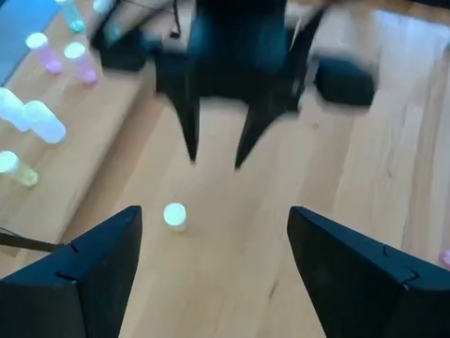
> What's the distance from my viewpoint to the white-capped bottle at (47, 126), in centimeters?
Maybe 39.1 cm.
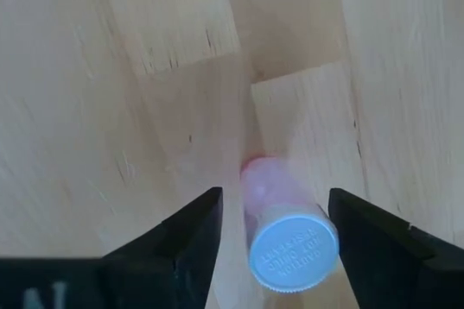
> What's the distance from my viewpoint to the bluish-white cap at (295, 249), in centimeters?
Maybe 7.9 cm.
